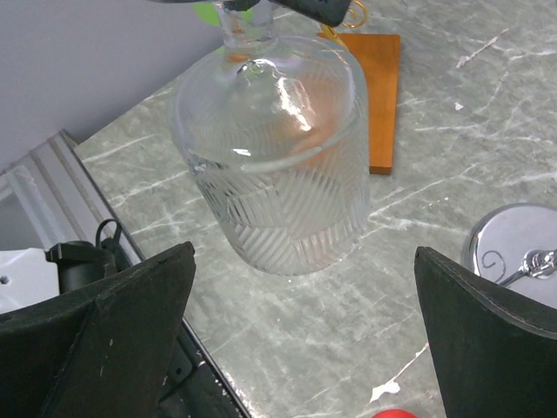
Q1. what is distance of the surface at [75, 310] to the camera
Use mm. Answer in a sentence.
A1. Relative to the camera, the surface at [75, 310] sits at a depth of 86mm.

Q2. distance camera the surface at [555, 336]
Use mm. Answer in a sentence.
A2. Measured from the camera, the surface at [555, 336] is 59mm away.

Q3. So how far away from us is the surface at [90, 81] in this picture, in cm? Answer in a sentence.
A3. From the viewpoint of this photo, the surface at [90, 81] is 54.8cm away.

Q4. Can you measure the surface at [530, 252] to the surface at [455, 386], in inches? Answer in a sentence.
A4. The distance of the surface at [530, 252] from the surface at [455, 386] is about 13.6in.

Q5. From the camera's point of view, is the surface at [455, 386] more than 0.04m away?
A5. Yes

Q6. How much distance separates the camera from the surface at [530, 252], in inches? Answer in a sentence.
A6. The camera is separated from the surface at [530, 252] by 14.6in.

